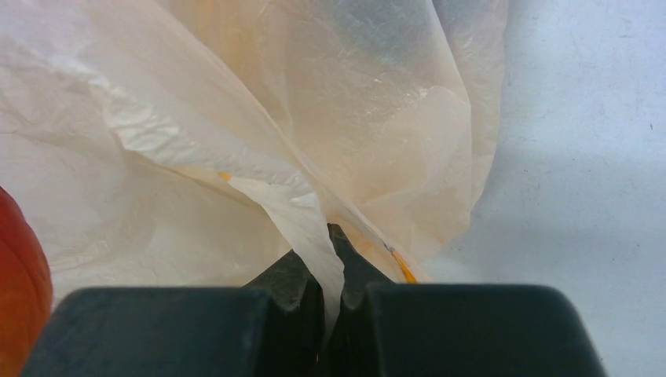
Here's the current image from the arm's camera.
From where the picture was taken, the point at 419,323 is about 3.0 cm away.
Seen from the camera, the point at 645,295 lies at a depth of 17.4 cm.
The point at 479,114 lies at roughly 18.7 cm from the camera.
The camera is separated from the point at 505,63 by 18.0 cm.
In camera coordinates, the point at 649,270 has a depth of 17.2 cm.
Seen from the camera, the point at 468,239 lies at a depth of 19.9 cm.
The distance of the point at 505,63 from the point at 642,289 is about 13.7 cm.
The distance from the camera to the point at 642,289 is 17.5 cm.
